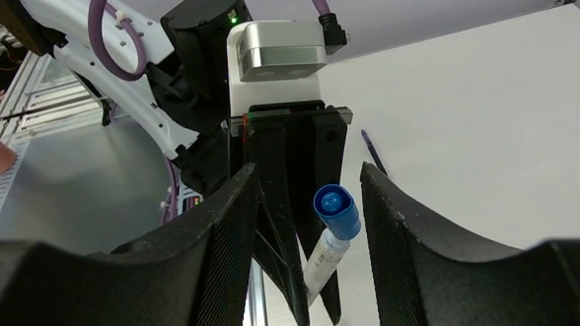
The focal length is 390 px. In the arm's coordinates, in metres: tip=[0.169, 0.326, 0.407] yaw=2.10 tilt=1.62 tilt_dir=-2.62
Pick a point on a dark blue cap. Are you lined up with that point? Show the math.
Dark blue cap: pixel (333, 205)
Where the gripper would land if it went straight down: (314, 196)
Error right in the image ≈ 0.008 m
Error up in the image ≈ -0.005 m
Image right, in the arm's axes = (cos(yaw), sin(yaw)) = (cos(2.10), sin(2.10)) = (-0.505, 0.863)
Image up, in the arm's axes = (-sin(yaw), cos(yaw)) = (-0.863, -0.505)
Move = error right × image right + error up × image up = 0.008 × (-0.505, 0.863) + (-0.005) × (-0.863, -0.505) = (0.000, 0.009) m
Goal = tip + move = (0.169, 0.326) + (0.000, 0.009) = (0.169, 0.335) m
Length of the move = √(0.000² + 0.009²) = 0.009 m
Lined up (within 0.02 m)? 0.009 < 0.02, so yes
